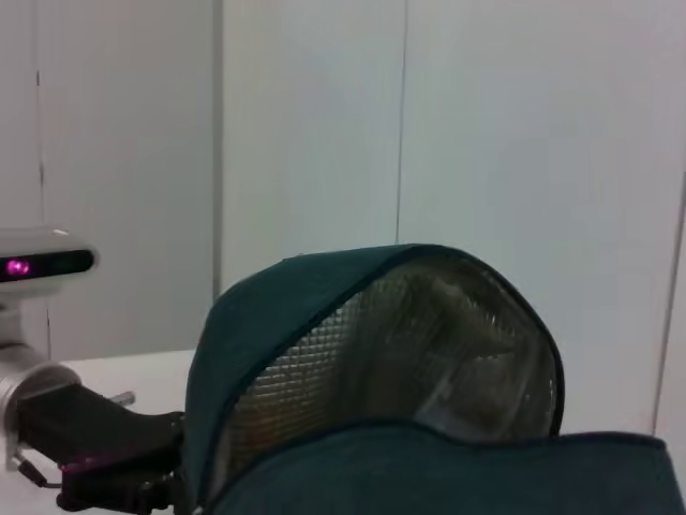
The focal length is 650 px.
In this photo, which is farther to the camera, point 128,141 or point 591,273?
point 128,141

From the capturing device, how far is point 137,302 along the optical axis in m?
1.411

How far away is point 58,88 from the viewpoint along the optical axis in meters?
1.255

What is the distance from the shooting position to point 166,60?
4.262 ft

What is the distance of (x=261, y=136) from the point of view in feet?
3.675

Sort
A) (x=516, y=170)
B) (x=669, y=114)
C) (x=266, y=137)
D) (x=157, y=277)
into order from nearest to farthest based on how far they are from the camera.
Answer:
(x=669, y=114) < (x=516, y=170) < (x=266, y=137) < (x=157, y=277)

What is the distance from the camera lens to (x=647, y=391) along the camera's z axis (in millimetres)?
491

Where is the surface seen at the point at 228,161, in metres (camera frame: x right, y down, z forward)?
(-0.242, -0.197, 1.297)

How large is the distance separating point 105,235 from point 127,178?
5.01 inches

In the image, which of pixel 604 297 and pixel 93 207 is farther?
pixel 93 207

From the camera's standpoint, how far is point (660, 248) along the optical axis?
18.36 inches

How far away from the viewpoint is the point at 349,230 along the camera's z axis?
0.860 meters

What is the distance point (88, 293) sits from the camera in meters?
1.378

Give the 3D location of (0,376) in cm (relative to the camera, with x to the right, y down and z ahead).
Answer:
(-20.6, 6.8, 38.7)

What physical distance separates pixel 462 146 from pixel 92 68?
90.5 centimetres

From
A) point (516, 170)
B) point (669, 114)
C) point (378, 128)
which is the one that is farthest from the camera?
point (378, 128)

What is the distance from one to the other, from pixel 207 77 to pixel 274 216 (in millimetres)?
417

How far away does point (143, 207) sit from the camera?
1.358 meters

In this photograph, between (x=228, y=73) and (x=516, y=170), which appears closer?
(x=516, y=170)

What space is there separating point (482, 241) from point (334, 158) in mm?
314

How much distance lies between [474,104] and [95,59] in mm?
914

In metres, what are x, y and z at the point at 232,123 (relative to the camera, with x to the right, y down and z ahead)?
(-0.229, -0.264, 1.263)

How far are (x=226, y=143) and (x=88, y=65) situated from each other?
295 mm
